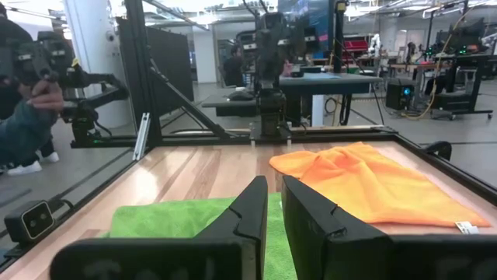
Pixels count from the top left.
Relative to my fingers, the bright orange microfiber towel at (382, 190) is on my right.
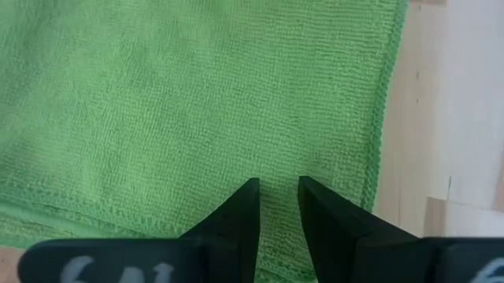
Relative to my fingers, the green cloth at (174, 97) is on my left.
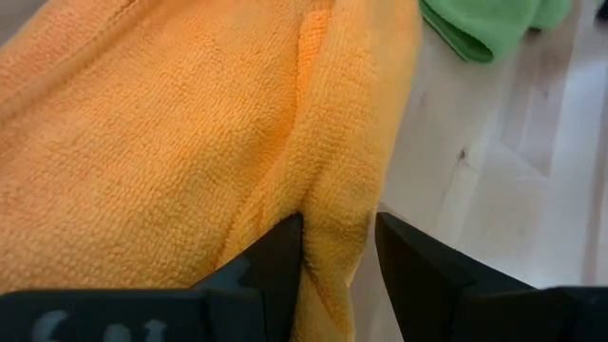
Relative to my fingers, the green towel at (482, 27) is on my right.
